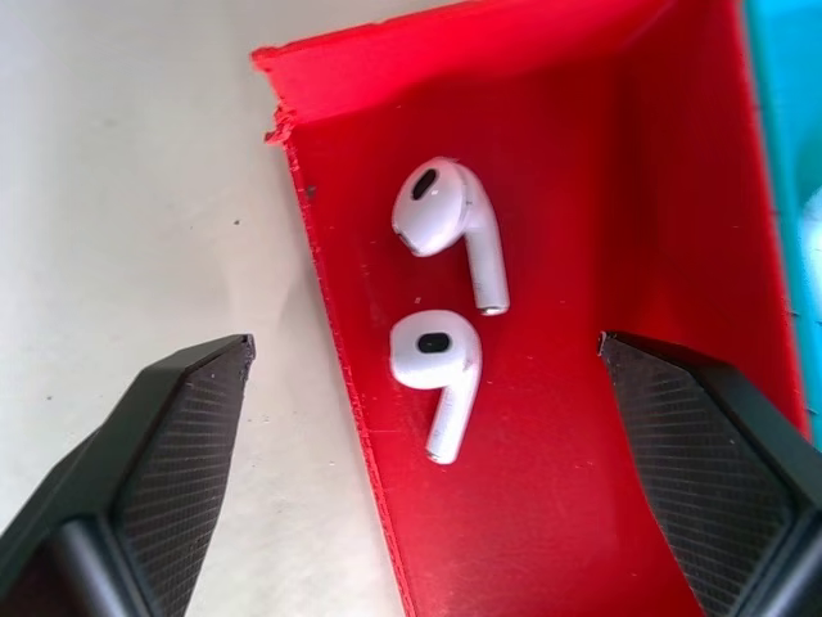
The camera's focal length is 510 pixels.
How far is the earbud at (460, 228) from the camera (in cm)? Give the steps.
Actual size ≈ 3.0 cm
Edge pixels: (406, 181), (504, 266)
Size in pixels = √((504 - 406)² + (266 - 181)²) = 130 px
Distance from the camera = focal length · actual size / size in pixels = 510 · 3.0 / 130 = 11.8 cm
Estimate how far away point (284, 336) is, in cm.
12.9
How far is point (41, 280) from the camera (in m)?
0.129
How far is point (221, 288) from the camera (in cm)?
12.9
